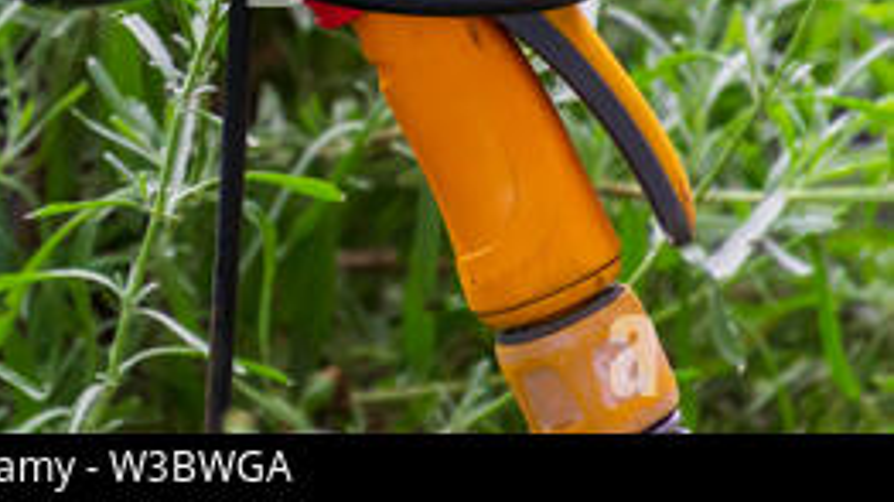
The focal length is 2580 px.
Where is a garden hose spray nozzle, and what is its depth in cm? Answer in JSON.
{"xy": [407, 15], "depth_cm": 56.1}
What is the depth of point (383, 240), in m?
0.814
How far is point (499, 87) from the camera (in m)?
0.577
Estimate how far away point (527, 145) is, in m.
0.579
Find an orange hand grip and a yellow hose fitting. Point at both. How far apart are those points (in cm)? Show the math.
Orange hand grip: pixel (493, 165), depth: about 57.7 cm
Yellow hose fitting: pixel (592, 370), depth: about 58.2 cm
Gap in the image plane: about 5.2 cm
Depth gap = 58.2 - 57.7 = 0.5 cm
Total distance = sqrt(gap in the image plane^2 + depth gap^2) = sqrt(5.2^2 + 0.5^2) = 5.2 cm
